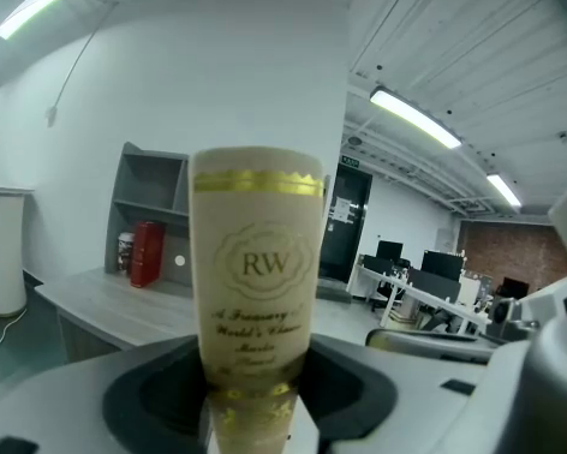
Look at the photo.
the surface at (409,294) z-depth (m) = 2.350
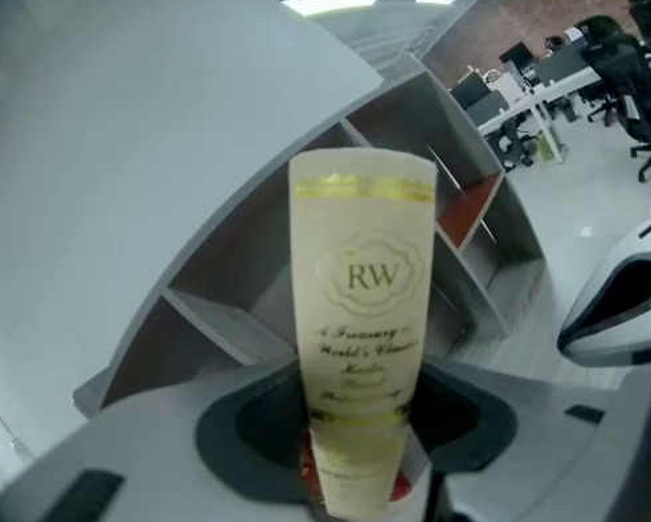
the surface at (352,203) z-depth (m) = 0.055
